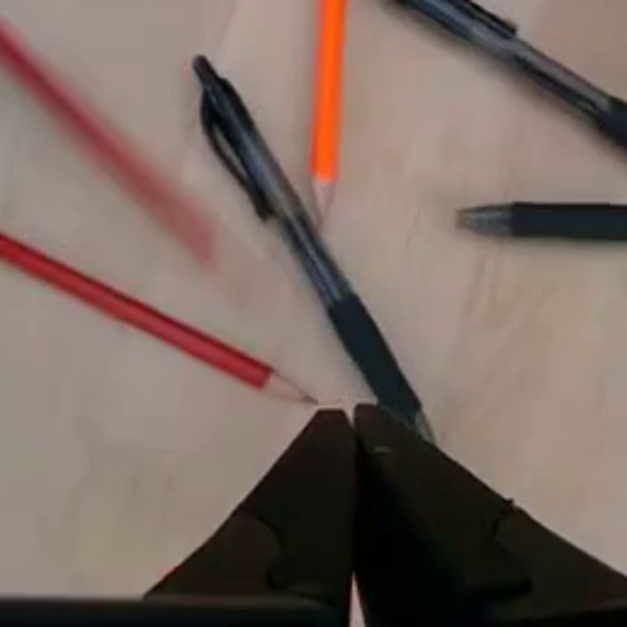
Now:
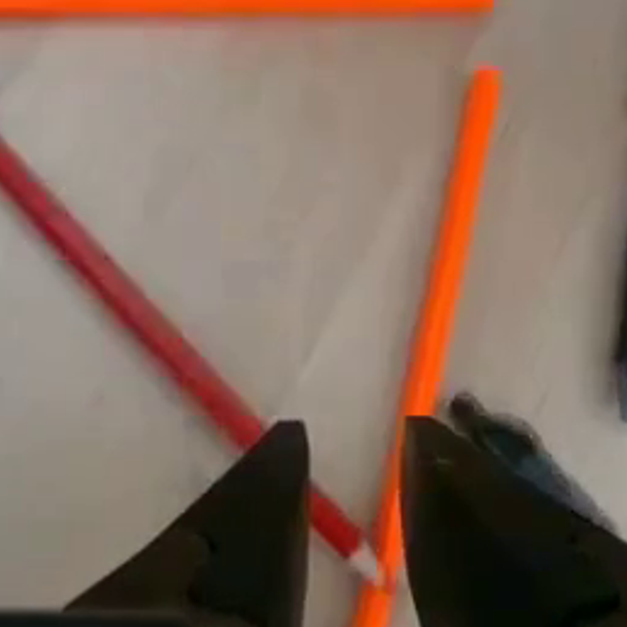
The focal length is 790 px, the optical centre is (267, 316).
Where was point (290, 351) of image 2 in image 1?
out of view
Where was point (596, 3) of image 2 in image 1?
out of view
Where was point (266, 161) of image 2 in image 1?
out of view
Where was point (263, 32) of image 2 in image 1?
out of view
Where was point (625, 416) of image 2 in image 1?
out of view
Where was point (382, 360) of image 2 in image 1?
out of view
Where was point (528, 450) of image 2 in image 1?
out of view
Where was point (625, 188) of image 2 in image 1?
out of view
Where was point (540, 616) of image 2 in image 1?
on the gripper
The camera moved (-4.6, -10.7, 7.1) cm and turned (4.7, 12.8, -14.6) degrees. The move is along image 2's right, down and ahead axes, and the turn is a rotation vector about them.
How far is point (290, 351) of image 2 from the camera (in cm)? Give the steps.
Match in image 1: out of view, so can't triangulate
Depth by eye ≈ 18.5 cm
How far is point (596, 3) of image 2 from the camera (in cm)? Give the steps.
Match in image 1: out of view, so can't triangulate
Depth by eye ≈ 22.7 cm
